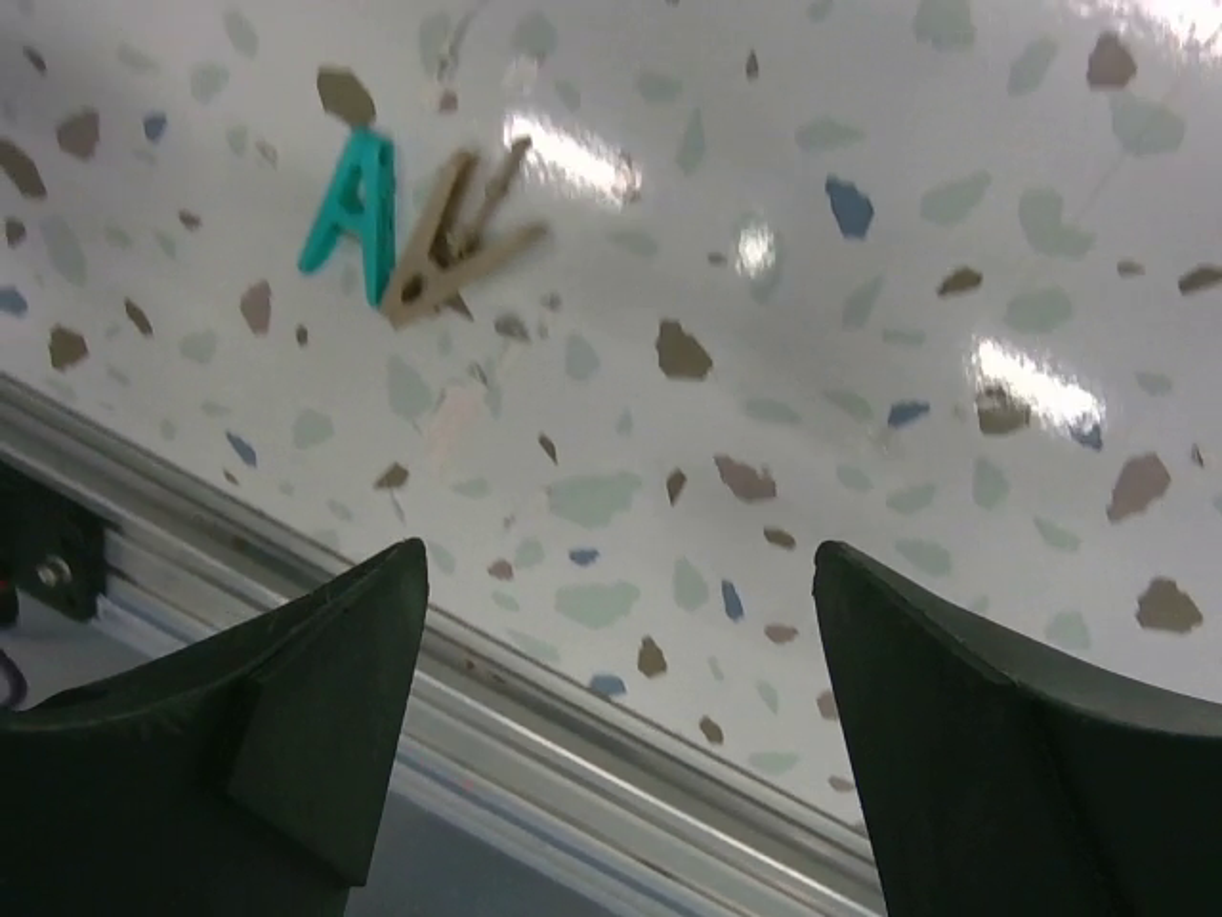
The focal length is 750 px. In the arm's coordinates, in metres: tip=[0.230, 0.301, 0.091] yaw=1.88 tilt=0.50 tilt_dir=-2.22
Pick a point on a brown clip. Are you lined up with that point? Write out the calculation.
Brown clip: at (443, 258)
Spot straight below the gripper: (707, 409)
Error right in the image ≈ -0.077 m
Error up in the image ≈ 0.039 m
Image right, in the arm's axes = (cos(yaw), sin(yaw)) = (cos(1.88), sin(1.88)) = (-0.304, 0.953)
Image up, in the arm's axes = (-sin(yaw), cos(yaw)) = (-0.953, -0.304)
Move = error right × image right + error up × image up = -0.077 × (-0.304, 0.953) + 0.039 × (-0.953, -0.304) = (-0.014, -0.085) m
Goal = tip + move = (0.230, 0.301) + (-0.014, -0.085) = (0.216, 0.216) m
Length of the move = √((-0.014)² + (-0.085)²) = 0.086 m
Lined up (within 0.02 m)? 0.086 ≥ 0.02, so no
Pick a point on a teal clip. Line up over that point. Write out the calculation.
Teal clip: at (358, 201)
Spot straight below the gripper: (707, 409)
Error right in the image ≈ -0.103 m
Error up in the image ≈ 0.054 m
Image right, in the arm's axes = (cos(yaw), sin(yaw)) = (cos(1.88), sin(1.88)) = (-0.304, 0.953)
Image up, in the arm's axes = (-sin(yaw), cos(yaw)) = (-0.953, -0.304)
Move = error right × image right + error up × image up = -0.103 × (-0.304, 0.953) + 0.054 × (-0.953, -0.304) = (-0.020, -0.115) m
Goal = tip + move = (0.230, 0.301) + (-0.020, -0.115) = (0.210, 0.186) m
Length of the move = √((-0.020)² + (-0.115)²) = 0.117 m
Lined up already (within 0.02 m)? 0.117 ≥ 0.02, so no
